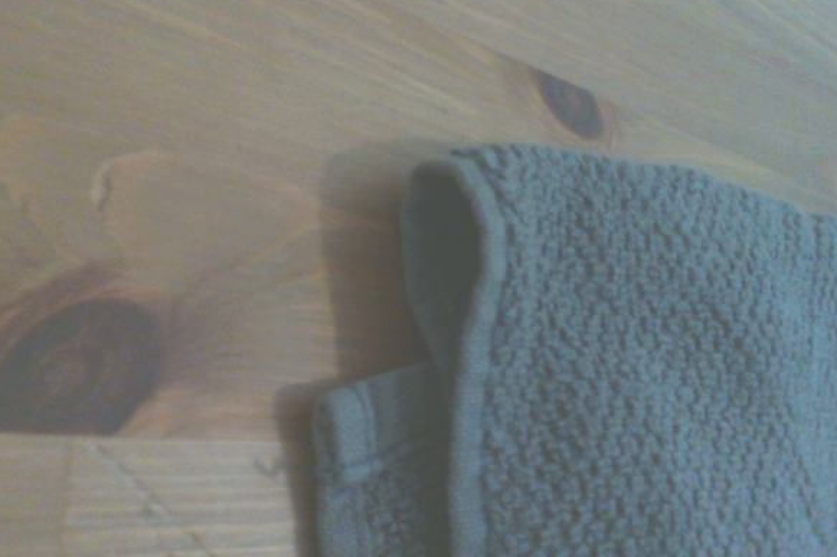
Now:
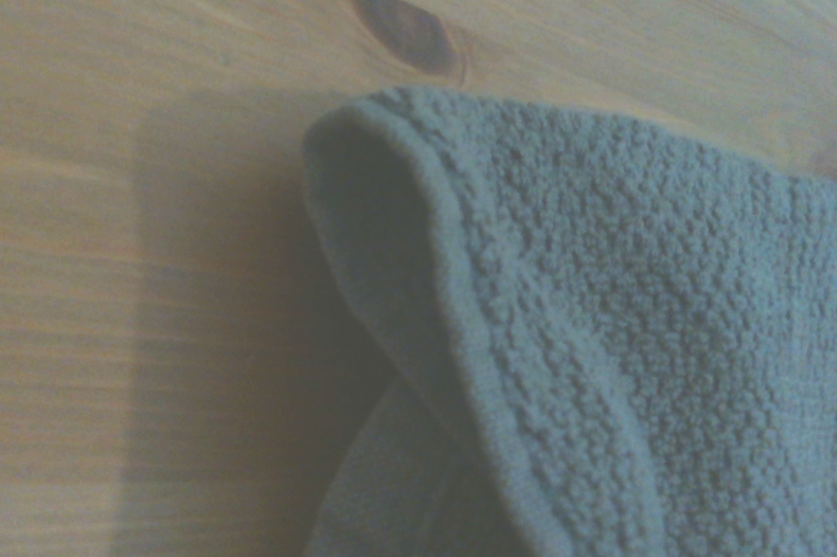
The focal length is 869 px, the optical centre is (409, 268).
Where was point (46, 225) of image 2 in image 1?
[367, 263]
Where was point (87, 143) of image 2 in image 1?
[386, 204]
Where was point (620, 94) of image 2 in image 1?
[719, 149]
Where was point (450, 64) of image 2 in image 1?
[601, 131]
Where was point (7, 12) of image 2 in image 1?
[340, 112]
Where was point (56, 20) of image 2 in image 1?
[366, 117]
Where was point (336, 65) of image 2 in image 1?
[528, 137]
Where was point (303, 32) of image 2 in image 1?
[507, 113]
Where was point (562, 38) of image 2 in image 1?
[678, 104]
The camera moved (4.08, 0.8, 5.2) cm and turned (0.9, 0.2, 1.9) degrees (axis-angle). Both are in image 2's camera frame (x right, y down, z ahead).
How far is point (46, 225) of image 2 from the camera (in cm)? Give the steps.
In image 1: (367, 263)
Lens distortion: small
With the camera's turn undone = (367, 263) rotated by (-0.9, -0.2, -1.9) degrees = (364, 278)
Shift in x = 364 - 46 = 318 px
Pixels from centre = 364 - 409 = -45 px
Depth = (focal length × move right - pixels from centre × move ahead) / shift = (869 × 4.08 - (-45) × 5.2) / 318 = (3545.52 - (-234)) / 318 = 3779.52 / 318 = 11.9 cm
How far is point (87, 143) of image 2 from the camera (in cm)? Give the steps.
In image 1: (386, 204)
Lens distortion: small
With the camera's turn undone = (386, 204) rotated by (-0.9, -0.2, -1.9) degrees = (381, 219)
Shift in x = 381 - 87 = 294 px
Pixels from centre = 381 - 409 = -28 px
Depth = (focal length × move right - pixels from centre × move ahead) / shift = (869 × 4.08 - (-28) × 5.2) / 294 = (3545.52 - (-145.6)) / 294 = 3691.12 / 294 = 12.6 cm
